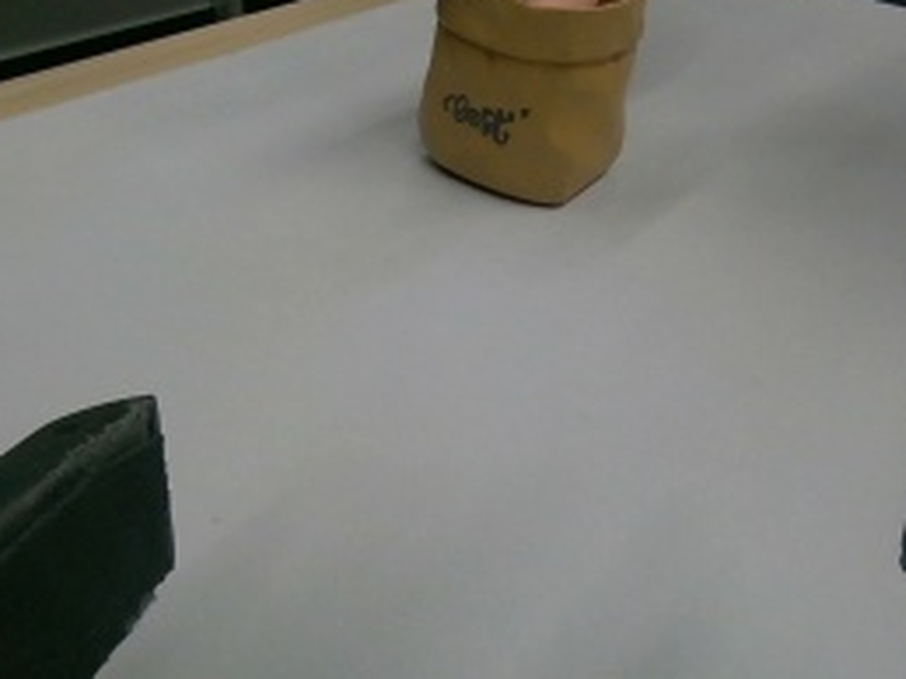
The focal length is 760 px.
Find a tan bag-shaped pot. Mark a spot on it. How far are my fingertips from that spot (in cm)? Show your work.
Where the fingertips would meet: at (533, 424), depth ≈ 11.4 cm
Tan bag-shaped pot: at (533, 68), depth ≈ 26.8 cm
Forward = object depth − fingertip depth = 26.8 − 11.4 = 15.4 cm
Right of the fingertips ≈ 1.3 cm
Down from the fingertips ≈ -11.6 cm
Straight-line distance = √(forward² + right² + down²) = √(15.4² + 1.3² + (-11.6)²) = 19.3 cm
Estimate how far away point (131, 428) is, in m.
0.078
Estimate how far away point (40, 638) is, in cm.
6.4
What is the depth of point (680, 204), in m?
0.317
